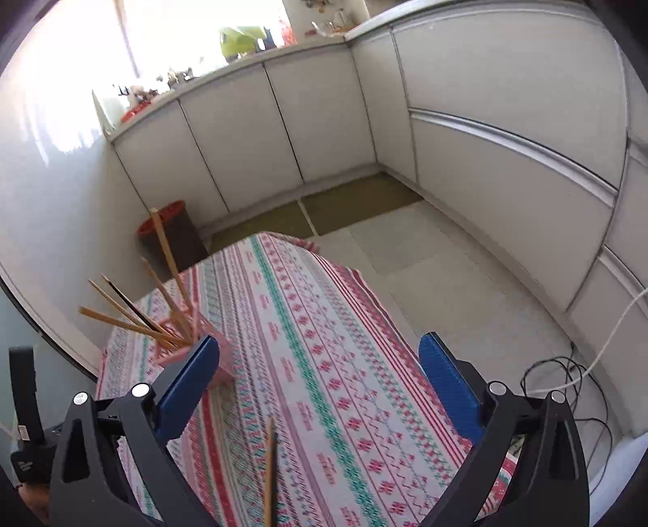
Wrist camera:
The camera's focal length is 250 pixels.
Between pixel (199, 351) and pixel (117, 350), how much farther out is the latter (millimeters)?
331
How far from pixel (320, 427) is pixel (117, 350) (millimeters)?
511
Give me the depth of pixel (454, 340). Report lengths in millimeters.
522
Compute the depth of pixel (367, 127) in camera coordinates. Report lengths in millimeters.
1075
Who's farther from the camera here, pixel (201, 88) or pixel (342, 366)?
pixel (201, 88)
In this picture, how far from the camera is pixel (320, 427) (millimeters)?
243
